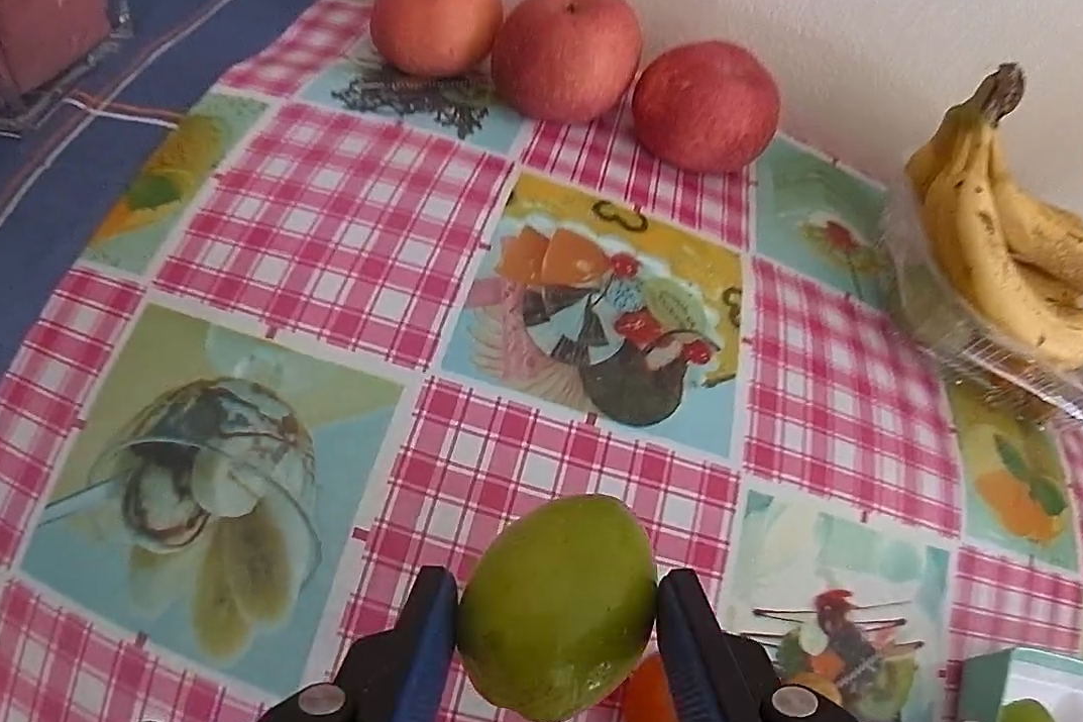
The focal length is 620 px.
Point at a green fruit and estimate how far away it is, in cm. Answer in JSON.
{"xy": [555, 608], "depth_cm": 10.5}
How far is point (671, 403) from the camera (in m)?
0.232
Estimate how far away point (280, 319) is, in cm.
21.2
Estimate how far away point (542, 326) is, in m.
0.233
